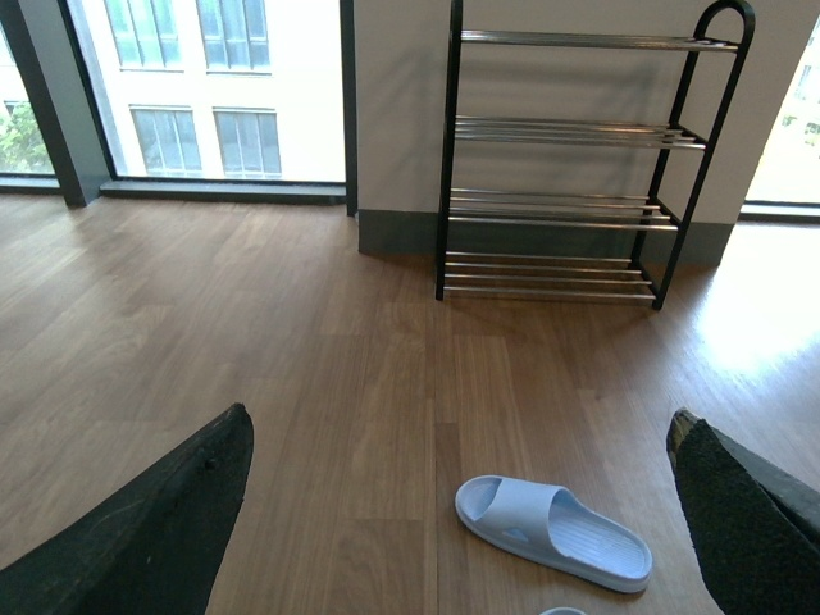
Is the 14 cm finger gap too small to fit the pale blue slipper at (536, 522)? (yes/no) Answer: No
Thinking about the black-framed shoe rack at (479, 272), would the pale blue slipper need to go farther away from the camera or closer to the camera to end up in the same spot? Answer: farther
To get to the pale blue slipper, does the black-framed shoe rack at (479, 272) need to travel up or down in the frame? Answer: down
